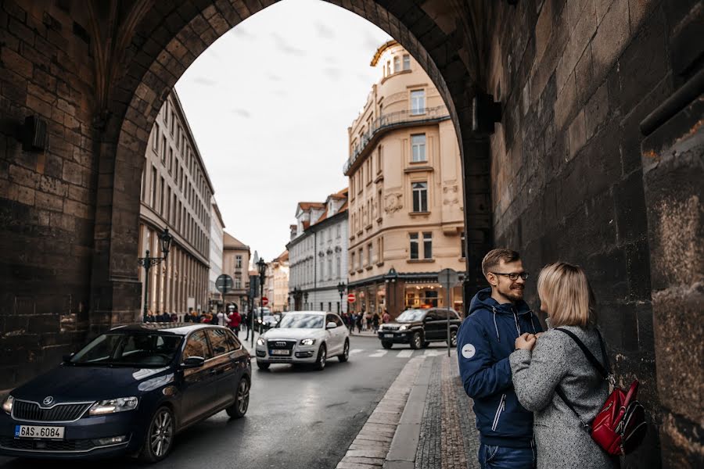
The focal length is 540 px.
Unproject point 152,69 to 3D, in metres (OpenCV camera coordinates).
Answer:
(-4.47, -3.69, 12.02)

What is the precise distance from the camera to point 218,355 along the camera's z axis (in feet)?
24.8

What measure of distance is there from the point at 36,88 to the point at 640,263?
1042 cm

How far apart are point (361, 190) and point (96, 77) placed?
119 ft

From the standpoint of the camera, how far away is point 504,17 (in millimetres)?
7520

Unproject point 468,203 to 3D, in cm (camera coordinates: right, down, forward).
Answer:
(231, -61, 1058)

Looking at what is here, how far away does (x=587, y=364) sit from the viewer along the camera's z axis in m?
2.24

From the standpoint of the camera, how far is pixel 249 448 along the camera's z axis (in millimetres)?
6262

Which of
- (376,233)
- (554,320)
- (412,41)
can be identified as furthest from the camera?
(376,233)

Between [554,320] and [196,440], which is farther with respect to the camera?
[196,440]

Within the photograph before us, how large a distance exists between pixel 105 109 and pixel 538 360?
11498 millimetres

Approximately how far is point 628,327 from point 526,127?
11.9ft

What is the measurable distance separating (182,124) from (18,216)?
34.0m

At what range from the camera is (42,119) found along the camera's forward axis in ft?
32.3

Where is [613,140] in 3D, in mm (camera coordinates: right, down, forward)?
(1555, -560, 3184)

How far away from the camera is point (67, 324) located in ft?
34.8

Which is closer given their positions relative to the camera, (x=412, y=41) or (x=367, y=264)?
(x=412, y=41)

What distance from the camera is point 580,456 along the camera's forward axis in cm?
218

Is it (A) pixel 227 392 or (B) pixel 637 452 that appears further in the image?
(A) pixel 227 392

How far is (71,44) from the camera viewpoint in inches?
423

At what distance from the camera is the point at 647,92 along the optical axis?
2662 mm

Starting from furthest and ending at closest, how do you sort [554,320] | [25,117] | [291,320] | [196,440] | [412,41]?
[291,320]
[412,41]
[25,117]
[196,440]
[554,320]

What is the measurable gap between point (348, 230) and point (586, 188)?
49183mm
